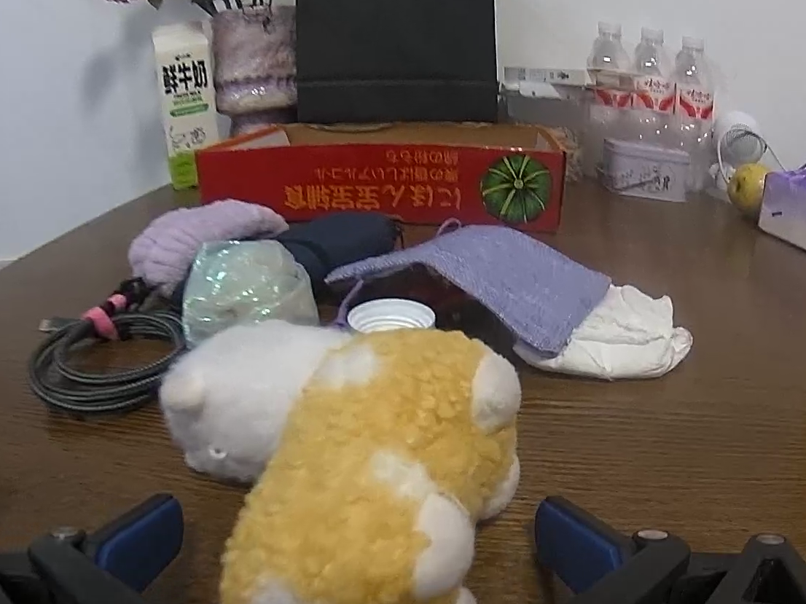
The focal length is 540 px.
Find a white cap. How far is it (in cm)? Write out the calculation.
Position in the image: (401, 311)
Edge pixels: (346, 317), (432, 311)
Size in pixels = sqrt((432 - 346)**2 + (317 - 311)**2) = 86 px
Real size ~ 4.2 cm
Distance from the camera = focal length * real size / size in pixels = 540 * 4.2 / 86 = 26.4 cm
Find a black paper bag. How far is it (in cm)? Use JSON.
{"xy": [397, 22], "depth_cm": 56.0}
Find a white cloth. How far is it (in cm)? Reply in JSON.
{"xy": [628, 337], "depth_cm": 23.1}
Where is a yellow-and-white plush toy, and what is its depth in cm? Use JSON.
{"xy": [349, 545], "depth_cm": 10.1}
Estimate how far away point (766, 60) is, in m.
0.52
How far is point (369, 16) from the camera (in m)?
0.56
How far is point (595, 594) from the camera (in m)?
0.07
